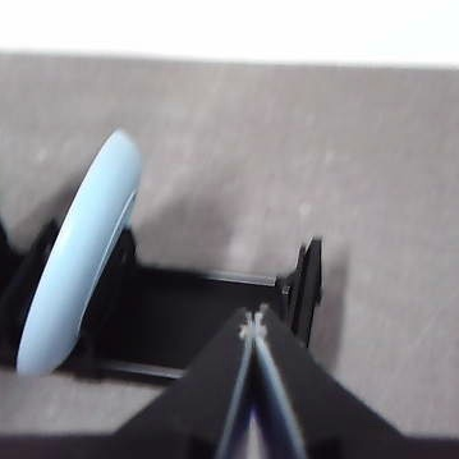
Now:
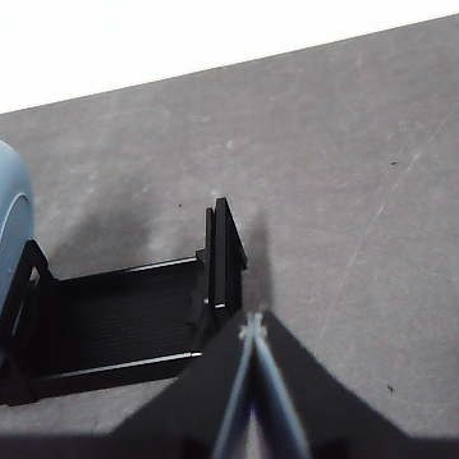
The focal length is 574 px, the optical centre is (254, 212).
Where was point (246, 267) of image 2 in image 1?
[320, 302]
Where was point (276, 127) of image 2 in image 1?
[380, 152]
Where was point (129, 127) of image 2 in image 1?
[232, 107]
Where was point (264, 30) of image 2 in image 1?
[390, 37]
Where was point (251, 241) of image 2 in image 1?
[330, 274]
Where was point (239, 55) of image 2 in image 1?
[358, 56]
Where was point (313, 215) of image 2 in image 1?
[398, 265]
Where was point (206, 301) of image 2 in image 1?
hidden
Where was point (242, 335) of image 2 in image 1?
on the gripper
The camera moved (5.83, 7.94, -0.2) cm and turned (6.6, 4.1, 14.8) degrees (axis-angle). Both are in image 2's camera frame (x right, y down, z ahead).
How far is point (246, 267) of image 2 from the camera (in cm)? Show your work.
In image 1: (320, 302)
Lens distortion: small
With the camera's turn undone = (320, 302) rotated by (-6.6, -4.1, -14.8) degrees = (310, 355)
Parallax in y = 355 - 267 = 88 px
Pixels from centre = 355 - 212 = 143 px
Depth = (focal length * move down - pixels from centre * move ahead) / parallax = (574 * 7.94 - 143 * (-0.2)) / 88 = (4557.56 - (-28.6)) / 88 = 4586.16 / 88 = 52.1 cm
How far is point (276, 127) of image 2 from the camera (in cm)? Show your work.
In image 1: (380, 152)
Lens distortion: small
With the camera's turn undone = (380, 152) rotated by (-6.6, -4.1, -14.8) degrees = (326, 194)
Parallax in y = 194 - 127 = 67 px
Pixels from centre = 194 - 212 = -18 px
Depth = (focal length * move down - pixels from centre * move ahead) / parallax = (574 * 7.94 - (-18) * (-0.2)) / 67 = (4557.56 - 3.6) / 67 = 4553.96 / 67 = 68.0 cm
